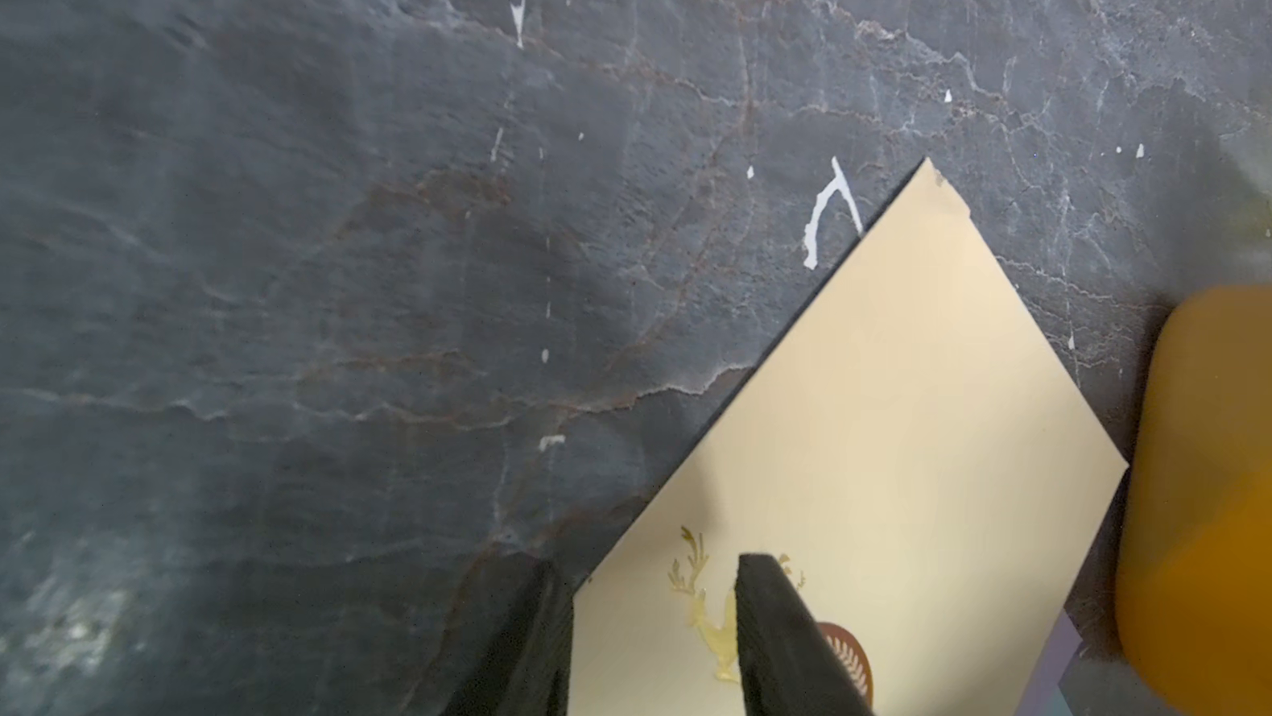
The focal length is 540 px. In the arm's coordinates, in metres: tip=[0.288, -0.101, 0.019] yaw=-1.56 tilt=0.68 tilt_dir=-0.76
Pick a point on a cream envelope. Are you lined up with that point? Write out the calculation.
Cream envelope: pixel (886, 412)
Going straight down, the gripper lands at: (630, 574)
Error right in the picture ≈ 0.070 m
Error up in the picture ≈ 0.022 m
Picture right, in the arm's axes = (cos(yaw), sin(yaw)) = (cos(-1.56), sin(-1.56)) = (0.011, -1.000)
Picture up, in the arm's axes = (-sin(yaw), cos(yaw)) = (1.000, 0.011)
Move = error right · picture right + error up · picture up = 0.070 · (0.011, -1.000) + 0.022 · (1.000, 0.011) = (0.023, -0.070) m
New position = tip + move = (0.288, -0.101) + (0.023, -0.070) = (0.311, -0.171) m
Distance to move = √(0.023² + (-0.070)²) = 0.074 m
Lined up (within 0.02 m)? 0.074 ≥ 0.02, so no
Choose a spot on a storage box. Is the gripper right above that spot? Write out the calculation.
Storage box: pixel (1261, 498)
Going straight down, the gripper lands at: (630, 574)
Error right in the picture ≈ 0.172 m
Error up in the picture ≈ -0.004 m
Picture right, in the arm's axes = (cos(yaw), sin(yaw)) = (cos(-1.56), sin(-1.56)) = (0.011, -1.000)
Picture up, in the arm's axes = (-sin(yaw), cos(yaw)) = (1.000, 0.011)
Move = error right · picture right + error up · picture up = 0.172 · (0.011, -1.000) + (-0.004) · (1.000, 0.011) = (-0.002, -0.172) m
New position = tip + move = (0.288, -0.101) + (-0.002, -0.172) = (0.286, -0.273) m
Distance to move = √((-0.002)² + (-0.172)²) = 0.172 m
Lined up (within 0.02 m)? 0.172 ≥ 0.02, so no
